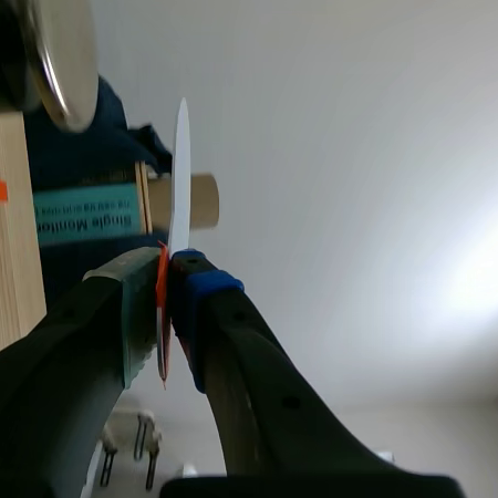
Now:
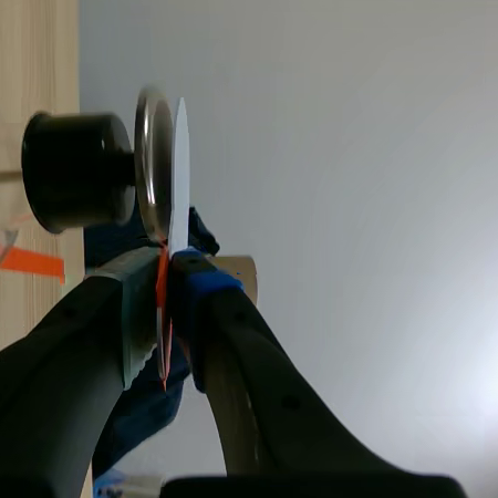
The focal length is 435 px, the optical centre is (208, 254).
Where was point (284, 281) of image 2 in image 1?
[249, 201]
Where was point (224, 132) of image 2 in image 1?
[180, 39]
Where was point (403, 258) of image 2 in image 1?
[367, 174]
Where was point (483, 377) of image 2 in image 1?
[437, 287]
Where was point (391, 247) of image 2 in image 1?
[355, 163]
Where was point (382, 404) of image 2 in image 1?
[343, 316]
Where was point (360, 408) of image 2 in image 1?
[323, 321]
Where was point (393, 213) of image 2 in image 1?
[358, 127]
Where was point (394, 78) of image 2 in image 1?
out of view
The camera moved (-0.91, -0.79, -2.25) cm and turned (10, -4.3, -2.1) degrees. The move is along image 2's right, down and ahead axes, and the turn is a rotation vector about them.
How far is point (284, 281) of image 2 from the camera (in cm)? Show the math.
Same point in image 1: (249, 201)
Lens distortion: small
Corrected for the turn = (249, 201) rotated by (-10, 4.3, 2.1) degrees = (283, 279)
Shift in y = 279 - 281 = -2 px, too small to triangulate
Estimated depth ≈ 125.6 cm
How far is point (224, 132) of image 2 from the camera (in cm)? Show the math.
Same point in image 1: (180, 39)
Lens distortion: small
Corrected for the turn = (180, 39) rotated by (-10, 4.3, 2.1) degrees = (220, 127)
Shift in y = 127 - 132 = -5 px, too small to triangulate
Estimated depth ≈ 99.7 cm
